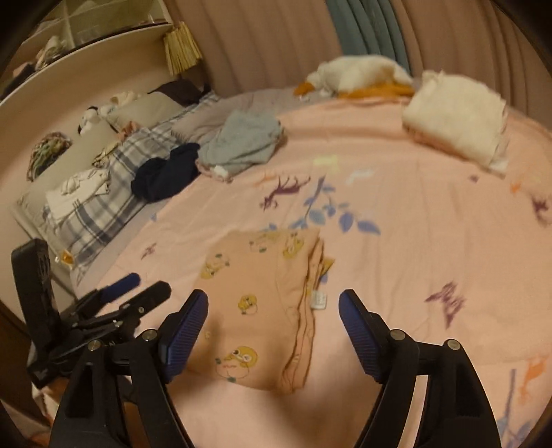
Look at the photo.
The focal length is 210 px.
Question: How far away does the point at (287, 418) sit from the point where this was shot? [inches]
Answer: Its depth is about 5.9 inches.

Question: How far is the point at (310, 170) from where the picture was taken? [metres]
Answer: Roughly 0.471 metres from the viewpoint.

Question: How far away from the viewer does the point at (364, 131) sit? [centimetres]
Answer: I'd say 48.9 centimetres.

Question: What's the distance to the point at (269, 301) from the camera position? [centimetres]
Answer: I'd say 23.3 centimetres.

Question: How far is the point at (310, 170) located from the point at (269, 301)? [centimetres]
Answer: My estimate is 33.9 centimetres.

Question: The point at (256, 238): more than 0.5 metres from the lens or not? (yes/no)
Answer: No.

